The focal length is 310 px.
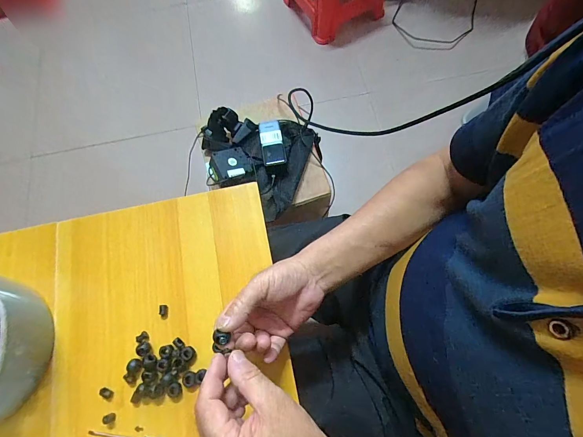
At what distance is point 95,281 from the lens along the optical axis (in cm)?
45.0

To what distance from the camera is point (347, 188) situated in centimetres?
107.8

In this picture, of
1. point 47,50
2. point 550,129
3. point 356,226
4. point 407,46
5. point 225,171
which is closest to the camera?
point 550,129

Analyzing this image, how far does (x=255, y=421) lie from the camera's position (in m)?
0.25

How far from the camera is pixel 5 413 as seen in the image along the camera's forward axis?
37.5cm

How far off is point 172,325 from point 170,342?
21 millimetres

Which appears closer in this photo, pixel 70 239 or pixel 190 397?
pixel 190 397

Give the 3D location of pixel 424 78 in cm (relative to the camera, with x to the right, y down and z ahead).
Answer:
(54.2, -57.4, 127.5)

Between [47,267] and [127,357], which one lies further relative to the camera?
[47,267]

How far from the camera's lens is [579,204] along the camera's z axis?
18.5cm

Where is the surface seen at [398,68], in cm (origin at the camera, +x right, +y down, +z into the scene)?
(42.8, -60.0, 124.9)

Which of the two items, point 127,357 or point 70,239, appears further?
point 70,239

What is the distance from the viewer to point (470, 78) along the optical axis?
134.4cm

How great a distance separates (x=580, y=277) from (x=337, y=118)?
1202 millimetres

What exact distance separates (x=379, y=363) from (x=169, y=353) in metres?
0.29

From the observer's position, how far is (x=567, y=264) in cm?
18.5

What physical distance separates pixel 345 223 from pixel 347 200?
0.72m

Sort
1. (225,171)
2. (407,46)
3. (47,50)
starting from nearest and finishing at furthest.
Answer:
1. (225,171)
2. (47,50)
3. (407,46)

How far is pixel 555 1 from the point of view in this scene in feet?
2.24

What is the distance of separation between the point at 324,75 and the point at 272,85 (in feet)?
0.85

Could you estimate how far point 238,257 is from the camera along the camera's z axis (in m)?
0.45

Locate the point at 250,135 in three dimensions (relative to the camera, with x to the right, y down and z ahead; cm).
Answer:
(-10.4, -21.1, 79.6)

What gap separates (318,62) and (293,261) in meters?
1.15
